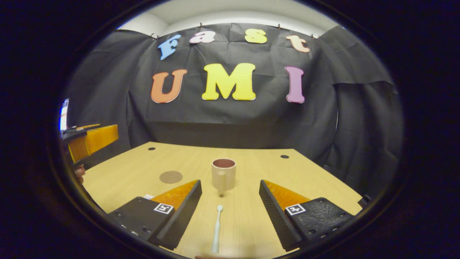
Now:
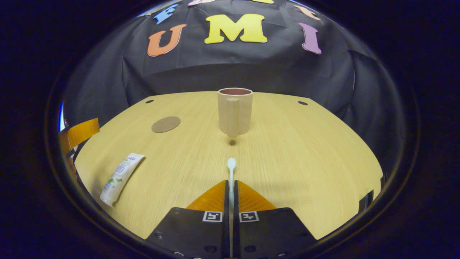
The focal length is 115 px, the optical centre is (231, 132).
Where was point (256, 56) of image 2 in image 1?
[245, 116]
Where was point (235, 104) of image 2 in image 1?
[223, 174]
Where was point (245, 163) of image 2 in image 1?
[229, 210]
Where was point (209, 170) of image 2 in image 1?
[205, 214]
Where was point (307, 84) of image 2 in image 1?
[290, 136]
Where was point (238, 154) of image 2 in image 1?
[224, 203]
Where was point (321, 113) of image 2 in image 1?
[300, 163]
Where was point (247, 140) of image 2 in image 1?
[232, 194]
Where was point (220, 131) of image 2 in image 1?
[213, 187]
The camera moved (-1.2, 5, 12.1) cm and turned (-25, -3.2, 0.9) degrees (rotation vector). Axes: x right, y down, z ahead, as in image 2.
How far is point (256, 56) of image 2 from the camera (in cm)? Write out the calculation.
Match in image 1: (245, 116)
Lens distortion: too large to triangulate
Depth ≈ 48.2 cm
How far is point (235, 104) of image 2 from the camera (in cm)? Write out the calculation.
Match in image 1: (223, 174)
Lens distortion: too large to triangulate
Depth ≈ 20.8 cm
